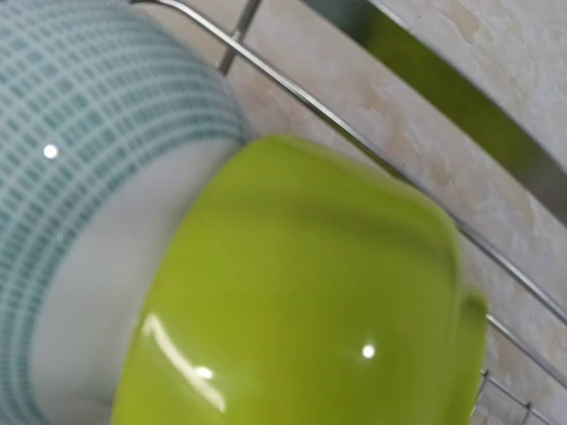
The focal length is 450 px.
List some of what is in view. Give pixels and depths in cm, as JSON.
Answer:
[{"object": "lime bowl", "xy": [310, 292], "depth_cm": 7.0}, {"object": "pale-blue bowl", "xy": [80, 177], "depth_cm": 6.6}]

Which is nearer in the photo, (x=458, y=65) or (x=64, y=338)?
(x=64, y=338)

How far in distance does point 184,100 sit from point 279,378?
0.051 meters

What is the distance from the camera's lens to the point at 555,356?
22.4 cm

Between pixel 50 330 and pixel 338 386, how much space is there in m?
0.045

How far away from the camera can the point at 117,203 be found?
0.068 meters

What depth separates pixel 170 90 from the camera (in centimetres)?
7.9

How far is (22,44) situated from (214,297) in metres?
0.053

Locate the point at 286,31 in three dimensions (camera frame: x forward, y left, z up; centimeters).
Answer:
(22.5, -0.4, 9.4)

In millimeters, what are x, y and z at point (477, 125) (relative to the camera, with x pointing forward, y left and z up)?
(104, -49, 21)

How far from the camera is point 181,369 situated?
0.209ft

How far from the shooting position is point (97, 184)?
2.63 inches

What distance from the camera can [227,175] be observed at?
0.264 ft

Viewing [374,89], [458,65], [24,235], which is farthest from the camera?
[458,65]

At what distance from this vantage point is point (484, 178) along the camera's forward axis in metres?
0.240

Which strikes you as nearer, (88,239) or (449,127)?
(88,239)

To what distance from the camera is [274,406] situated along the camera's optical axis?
2.46 inches

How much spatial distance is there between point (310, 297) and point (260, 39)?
0.592 ft
